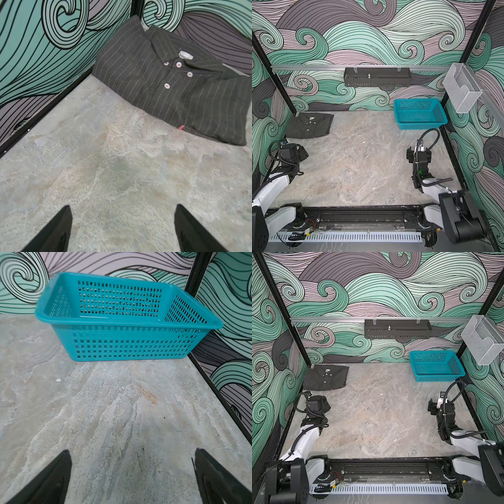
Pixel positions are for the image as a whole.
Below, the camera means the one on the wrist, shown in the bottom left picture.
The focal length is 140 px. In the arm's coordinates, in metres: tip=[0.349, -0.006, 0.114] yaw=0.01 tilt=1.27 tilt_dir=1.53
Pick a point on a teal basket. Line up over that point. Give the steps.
Teal basket: pixel (129, 347)
Where the gripper would land: (115, 491)
Gap right in the picture ≈ 0.012 m
Gap up in the picture ≈ 0.220 m
Picture right, in the arm's axes = (cos(yaw), sin(yaw)) = (cos(0.01), sin(0.01)) = (1.000, 0.010)
Picture up, in the arm's axes = (-sin(yaw), cos(yaw)) = (-0.010, 1.000)
Move = gap right × picture right + gap up × picture up = 0.012 × (1.000, 0.010) + 0.220 × (-0.010, 1.000) = (0.010, 0.220) m
Target = tip + move = (0.349, -0.006) + (0.010, 0.220) = (0.359, 0.214) m
Distance to move = √(0.010² + 0.220²) = 0.220 m
Already lined up (within 0.02 m)? 0.220 ≥ 0.02, so no
